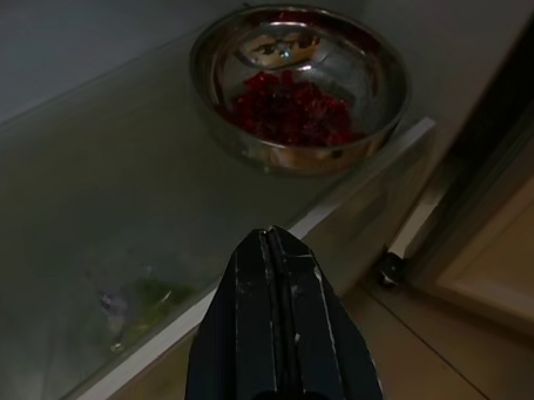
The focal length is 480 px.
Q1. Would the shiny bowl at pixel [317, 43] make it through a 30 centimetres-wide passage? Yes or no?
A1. yes

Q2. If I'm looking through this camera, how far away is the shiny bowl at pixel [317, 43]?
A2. approximately 42.5 centimetres

